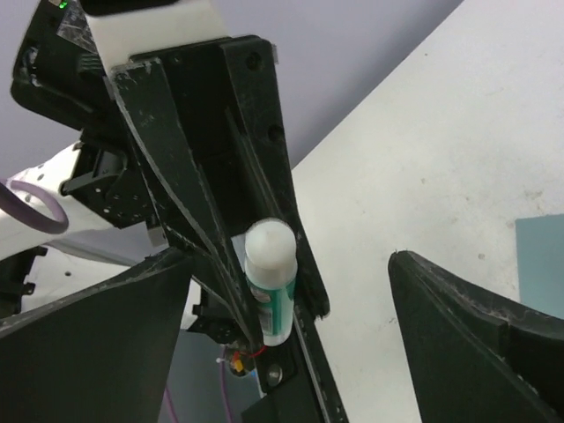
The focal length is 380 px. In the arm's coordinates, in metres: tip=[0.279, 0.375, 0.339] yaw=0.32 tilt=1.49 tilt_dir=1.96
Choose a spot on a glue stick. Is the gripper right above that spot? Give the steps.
Glue stick: at (271, 266)
Spot straight below the gripper: (288, 257)
Gap right in the picture ≈ 0.006 m, after correcting for the viewing angle (in raw pixels, the point is left of the landing spot)
Gap up in the picture ≈ -0.011 m
Picture right, in the arm's axes = (cos(yaw), sin(yaw)) = (cos(0.32), sin(0.32)) = (0.949, 0.315)
Picture up, in the arm's axes = (-sin(yaw), cos(yaw)) = (-0.315, 0.949)
Move = gap right · picture right + gap up · picture up = 0.006 · (0.949, 0.315) + (-0.011) · (-0.315, 0.949) = (0.009, -0.009) m
New position = tip + move = (0.279, 0.375) + (0.009, -0.009) = (0.288, 0.366) m
Length of the move = √(0.009² + (-0.009)²) = 0.013 m
Lined up (within 0.02 m)? 0.013 < 0.02, so yes
